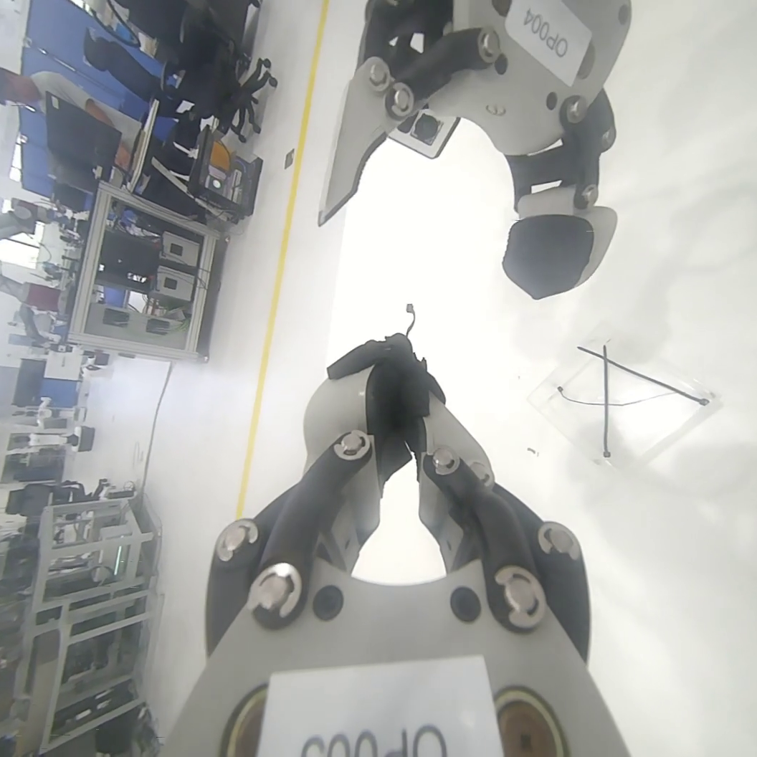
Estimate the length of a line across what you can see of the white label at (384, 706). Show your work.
Real span ~ 3.4 cm
Edges: (266, 706), (493, 706)
Apparent span = 493 - 266 = 227 px
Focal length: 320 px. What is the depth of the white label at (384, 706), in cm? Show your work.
Depth = focal length * real span / apparent span = 320 * 3.4 / 227 = 4.8 cm
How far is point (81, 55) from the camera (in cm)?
267.9
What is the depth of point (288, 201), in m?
2.270
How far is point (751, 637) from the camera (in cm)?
21.2
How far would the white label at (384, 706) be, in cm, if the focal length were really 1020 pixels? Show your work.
Depth = focal length * real span / apparent span = 1020 * 3.4 / 227 = 15.3 cm
